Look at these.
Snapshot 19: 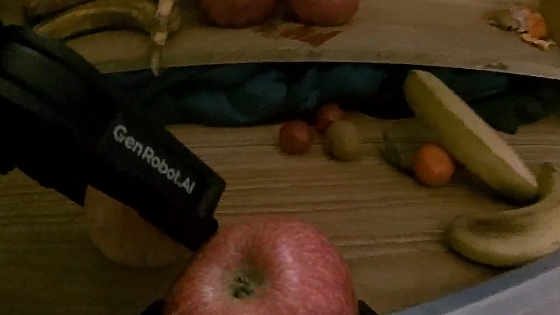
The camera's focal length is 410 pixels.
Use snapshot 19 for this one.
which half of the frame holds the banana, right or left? right
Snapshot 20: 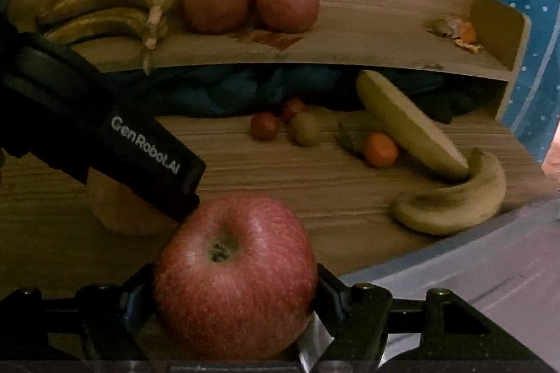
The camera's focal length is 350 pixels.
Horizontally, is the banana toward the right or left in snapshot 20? right
